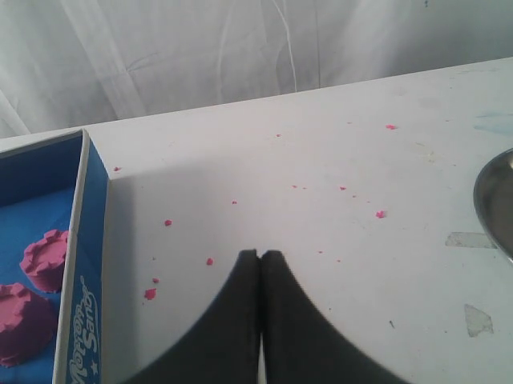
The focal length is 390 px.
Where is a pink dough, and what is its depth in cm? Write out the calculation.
Location: (42, 264)
Endpoints: (39, 289), (46, 233)
Apparent span = sqrt((46 - 39)^2 + (289 - 233)^2) = 56 px
Real span: about 6.5 cm
Distance from the camera = focal length * real span / apparent span = 390 * 6.5 / 56 = 45.3 cm
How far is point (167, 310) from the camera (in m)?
0.396
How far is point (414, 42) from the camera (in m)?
0.722
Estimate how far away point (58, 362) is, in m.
0.274
